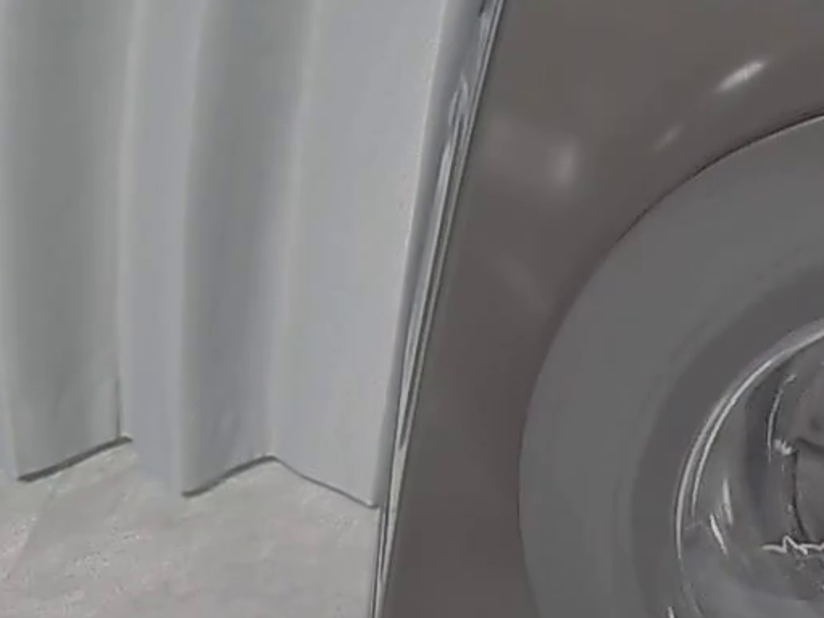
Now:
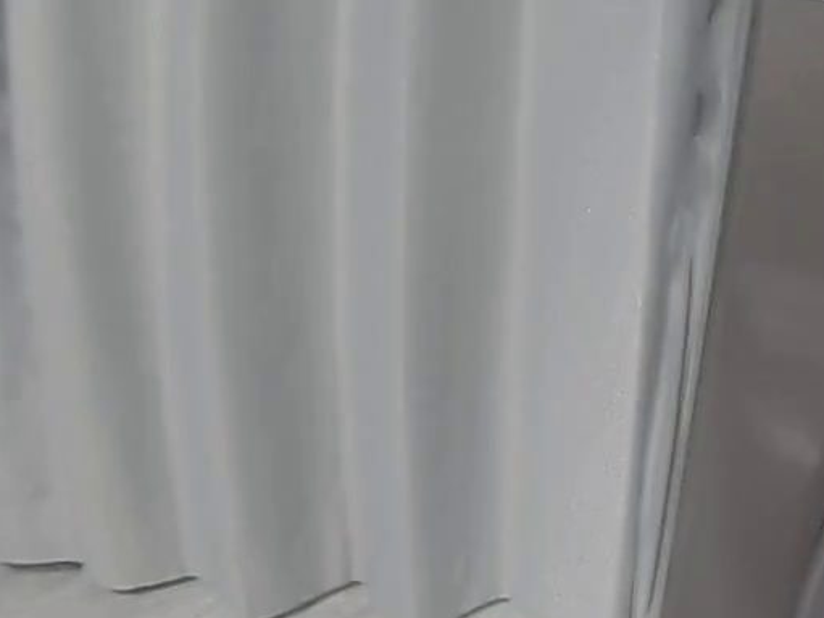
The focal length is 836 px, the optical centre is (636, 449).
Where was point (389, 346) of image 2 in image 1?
[172, 199]
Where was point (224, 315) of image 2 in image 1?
[11, 159]
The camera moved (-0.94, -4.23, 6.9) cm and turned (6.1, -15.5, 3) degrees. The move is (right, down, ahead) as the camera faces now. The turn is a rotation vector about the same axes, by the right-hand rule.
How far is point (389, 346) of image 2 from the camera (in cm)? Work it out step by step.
Match in image 1: (172, 199)
Lens distortion: too large to triangulate
Depth: about 83.2 cm
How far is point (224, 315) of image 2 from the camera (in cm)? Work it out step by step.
Match in image 1: (11, 159)
Lens distortion: too large to triangulate
Depth: about 79.3 cm
